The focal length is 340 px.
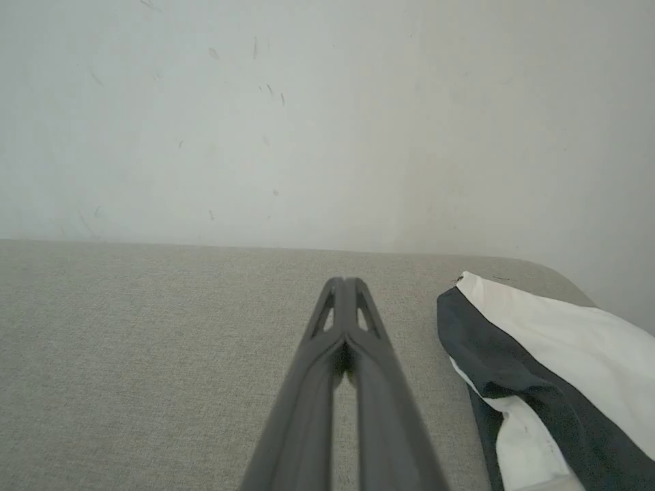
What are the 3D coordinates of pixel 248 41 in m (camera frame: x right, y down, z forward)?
(-0.114, -0.295, 0.487)

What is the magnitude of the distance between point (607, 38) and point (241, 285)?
1.927ft

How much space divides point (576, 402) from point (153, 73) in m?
0.65

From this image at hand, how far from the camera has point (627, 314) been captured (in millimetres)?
618

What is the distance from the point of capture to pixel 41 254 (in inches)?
18.75

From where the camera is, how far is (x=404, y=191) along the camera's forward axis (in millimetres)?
566

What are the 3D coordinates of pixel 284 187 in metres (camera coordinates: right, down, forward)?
(-0.075, -0.099, 0.588)

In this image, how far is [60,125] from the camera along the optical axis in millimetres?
582

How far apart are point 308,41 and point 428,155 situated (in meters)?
0.25

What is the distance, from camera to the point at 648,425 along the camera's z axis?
0.635ft

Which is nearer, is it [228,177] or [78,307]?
[78,307]

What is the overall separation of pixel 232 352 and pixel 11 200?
0.68 metres

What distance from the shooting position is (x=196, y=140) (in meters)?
0.57

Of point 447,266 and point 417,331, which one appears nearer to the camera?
point 417,331

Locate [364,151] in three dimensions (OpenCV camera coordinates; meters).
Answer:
(0.060, -0.152, 0.543)

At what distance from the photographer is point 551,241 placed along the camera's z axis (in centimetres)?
57.4

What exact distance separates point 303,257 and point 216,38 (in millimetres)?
344

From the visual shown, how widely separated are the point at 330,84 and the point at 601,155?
440mm

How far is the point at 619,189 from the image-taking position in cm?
51.7

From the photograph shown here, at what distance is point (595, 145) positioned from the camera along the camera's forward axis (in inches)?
19.39

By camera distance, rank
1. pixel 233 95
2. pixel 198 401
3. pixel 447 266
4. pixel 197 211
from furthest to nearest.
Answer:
pixel 197 211 → pixel 233 95 → pixel 447 266 → pixel 198 401

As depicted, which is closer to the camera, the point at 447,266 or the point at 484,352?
the point at 484,352

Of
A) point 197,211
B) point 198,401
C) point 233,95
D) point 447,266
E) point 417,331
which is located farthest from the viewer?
point 197,211
